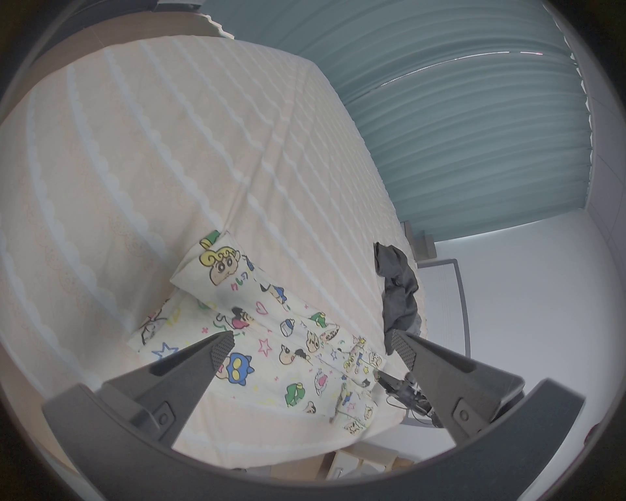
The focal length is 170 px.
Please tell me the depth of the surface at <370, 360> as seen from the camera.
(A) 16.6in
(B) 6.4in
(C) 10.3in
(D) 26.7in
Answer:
A
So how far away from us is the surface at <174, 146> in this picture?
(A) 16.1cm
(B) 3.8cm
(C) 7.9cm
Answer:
A
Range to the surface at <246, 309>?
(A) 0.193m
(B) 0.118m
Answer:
A
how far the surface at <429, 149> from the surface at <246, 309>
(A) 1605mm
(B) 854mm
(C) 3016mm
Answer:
A
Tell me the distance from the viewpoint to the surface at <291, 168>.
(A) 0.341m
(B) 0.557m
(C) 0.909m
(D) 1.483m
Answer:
A
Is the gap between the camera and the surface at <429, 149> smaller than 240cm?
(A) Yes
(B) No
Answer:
A
